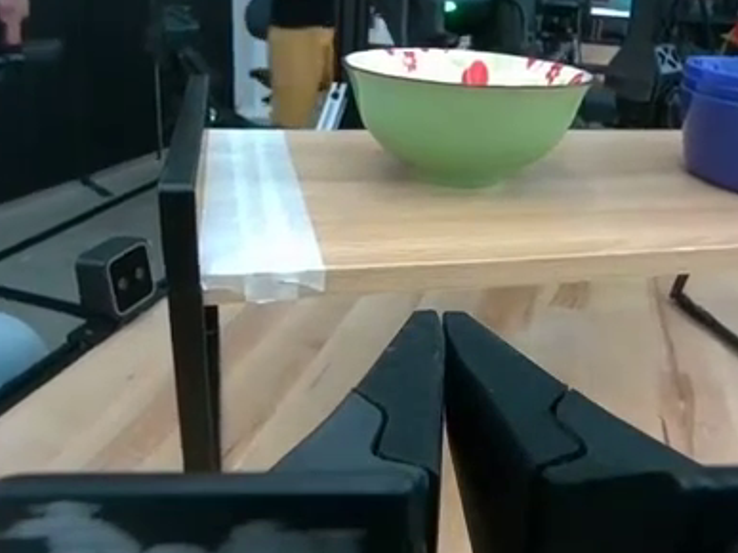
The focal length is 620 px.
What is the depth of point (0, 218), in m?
2.534
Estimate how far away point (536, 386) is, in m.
0.077
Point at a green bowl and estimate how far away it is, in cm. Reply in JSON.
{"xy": [468, 111], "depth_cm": 25.4}
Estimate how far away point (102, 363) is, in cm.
39.6
